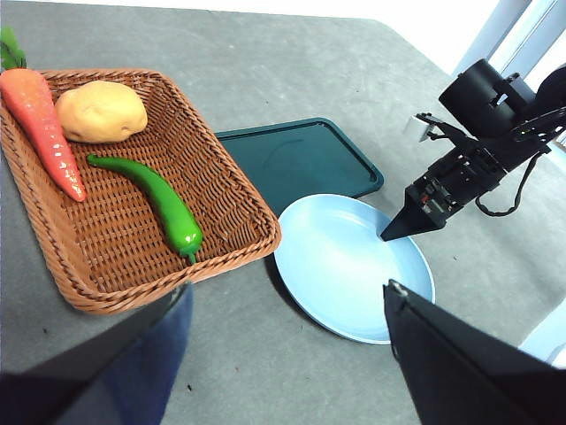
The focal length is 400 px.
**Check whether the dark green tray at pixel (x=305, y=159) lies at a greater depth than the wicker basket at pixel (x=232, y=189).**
yes

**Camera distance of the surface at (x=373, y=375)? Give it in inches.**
15.5

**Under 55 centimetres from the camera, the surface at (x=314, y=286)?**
yes

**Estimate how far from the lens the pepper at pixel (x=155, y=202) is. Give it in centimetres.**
39.7

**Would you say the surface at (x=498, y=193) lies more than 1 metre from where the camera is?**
no

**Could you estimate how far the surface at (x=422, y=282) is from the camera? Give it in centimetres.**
47.7

